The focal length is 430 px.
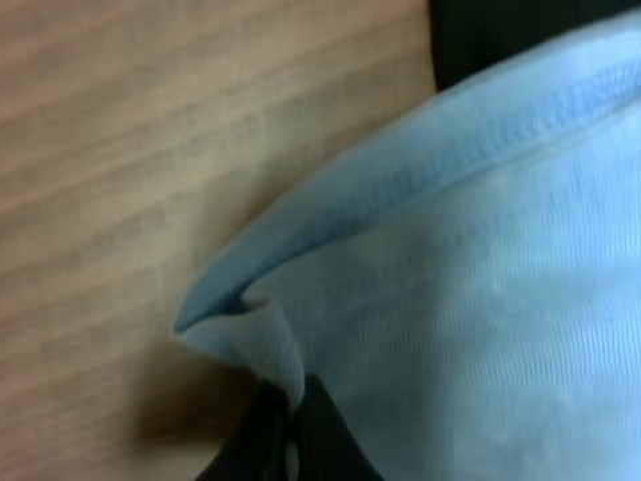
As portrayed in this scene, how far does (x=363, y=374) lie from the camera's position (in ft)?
0.320

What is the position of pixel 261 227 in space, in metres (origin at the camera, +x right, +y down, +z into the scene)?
(-0.013, -0.003, 0.094)

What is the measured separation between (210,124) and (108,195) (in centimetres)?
2.7

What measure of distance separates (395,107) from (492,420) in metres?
0.072

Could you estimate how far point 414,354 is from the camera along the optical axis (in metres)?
0.097

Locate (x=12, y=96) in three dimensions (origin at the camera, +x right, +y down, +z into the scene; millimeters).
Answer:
(-67, -31, 89)

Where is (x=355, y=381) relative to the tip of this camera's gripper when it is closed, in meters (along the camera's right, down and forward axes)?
(0.015, -0.003, 0.003)

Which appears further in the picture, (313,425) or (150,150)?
(150,150)

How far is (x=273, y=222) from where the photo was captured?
9.4cm

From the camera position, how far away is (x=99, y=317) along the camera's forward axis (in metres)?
0.094

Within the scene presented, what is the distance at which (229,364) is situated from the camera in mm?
97

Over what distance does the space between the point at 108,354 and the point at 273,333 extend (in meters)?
0.038

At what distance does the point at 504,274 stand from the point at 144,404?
0.278 ft

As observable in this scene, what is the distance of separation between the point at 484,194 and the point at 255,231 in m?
0.049

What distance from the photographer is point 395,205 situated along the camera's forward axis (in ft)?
0.313

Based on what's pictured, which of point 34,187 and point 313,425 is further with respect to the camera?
point 34,187

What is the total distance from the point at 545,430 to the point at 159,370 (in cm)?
8.7

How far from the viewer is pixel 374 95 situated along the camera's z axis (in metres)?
0.096

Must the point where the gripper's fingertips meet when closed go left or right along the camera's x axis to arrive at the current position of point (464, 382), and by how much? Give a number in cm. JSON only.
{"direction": "right", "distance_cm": 3.8}

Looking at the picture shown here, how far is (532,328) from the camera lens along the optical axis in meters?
0.097

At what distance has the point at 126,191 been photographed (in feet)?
0.304

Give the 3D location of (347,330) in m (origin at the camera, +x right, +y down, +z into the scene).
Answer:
(0.006, 0.020, 0.097)

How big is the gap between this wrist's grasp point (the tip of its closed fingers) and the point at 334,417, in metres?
0.026
